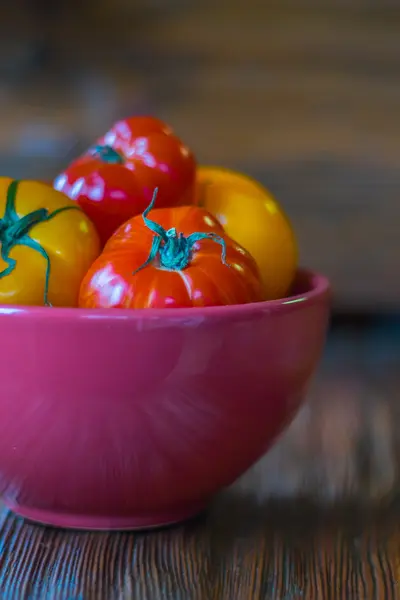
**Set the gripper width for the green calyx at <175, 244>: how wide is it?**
~32 millimetres.

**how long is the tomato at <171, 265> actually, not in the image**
~65 millimetres.

